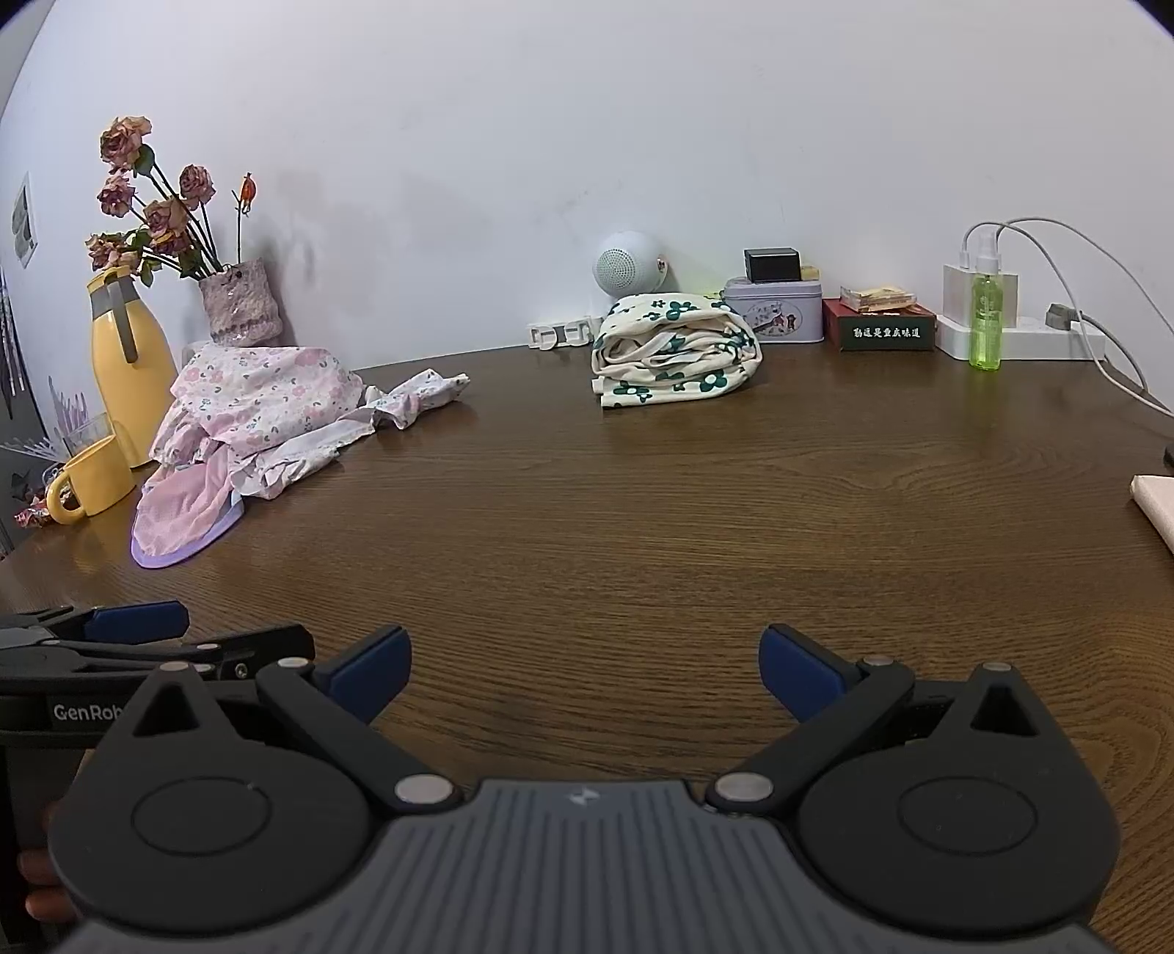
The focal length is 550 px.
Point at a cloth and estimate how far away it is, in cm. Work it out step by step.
Position in the image: (679, 346)
Edge pixels: (592, 354), (756, 338)
Apparent span = sqrt((756 - 592)**2 + (354 - 338)**2) = 165 px
Physical span ~ 13.4 cm
Distance = focal length * physical span / apparent span = 550 * 13.4 / 165 = 44.7 cm
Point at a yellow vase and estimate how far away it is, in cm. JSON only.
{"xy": [128, 346], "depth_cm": 57.1}
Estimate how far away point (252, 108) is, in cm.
64.7
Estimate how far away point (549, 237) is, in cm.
62.7
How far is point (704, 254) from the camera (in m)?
0.574
